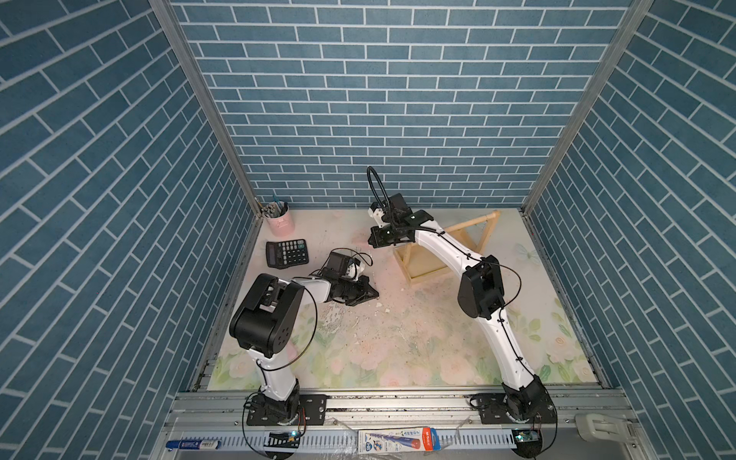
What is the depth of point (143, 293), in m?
0.66
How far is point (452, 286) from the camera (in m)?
1.00
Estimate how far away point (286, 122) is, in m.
0.96
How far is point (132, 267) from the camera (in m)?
0.64
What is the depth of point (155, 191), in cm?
69.7
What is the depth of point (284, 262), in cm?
103.0
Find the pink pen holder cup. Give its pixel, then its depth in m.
(283, 225), 1.071 m
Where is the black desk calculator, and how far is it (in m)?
(280, 254), 1.051 m
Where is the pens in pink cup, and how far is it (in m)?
(277, 208), 1.088 m
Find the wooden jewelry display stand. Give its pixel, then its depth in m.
(419, 265), 1.026 m
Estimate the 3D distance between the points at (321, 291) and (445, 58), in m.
0.73
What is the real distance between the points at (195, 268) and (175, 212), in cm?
18.2
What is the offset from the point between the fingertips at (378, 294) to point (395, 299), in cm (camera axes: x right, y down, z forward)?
5.9, 2.0, 2.1
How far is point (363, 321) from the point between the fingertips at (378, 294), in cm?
9.6
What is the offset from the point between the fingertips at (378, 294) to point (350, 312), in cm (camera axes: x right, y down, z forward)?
-9.1, 5.6, -0.9
